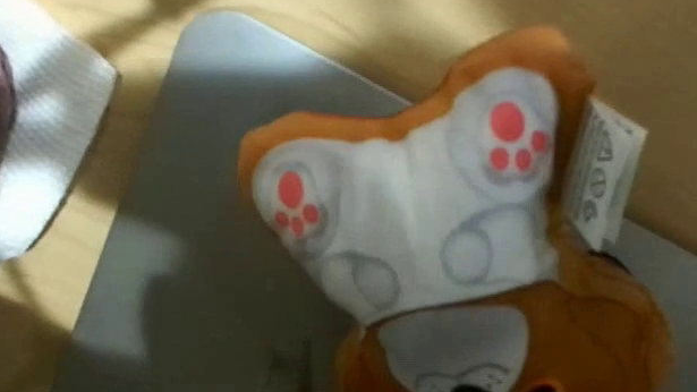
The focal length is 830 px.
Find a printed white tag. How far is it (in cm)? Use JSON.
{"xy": [609, 144], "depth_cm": 20.7}
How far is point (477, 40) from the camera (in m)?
0.257
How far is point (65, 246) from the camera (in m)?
0.315
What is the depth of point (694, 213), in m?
0.276
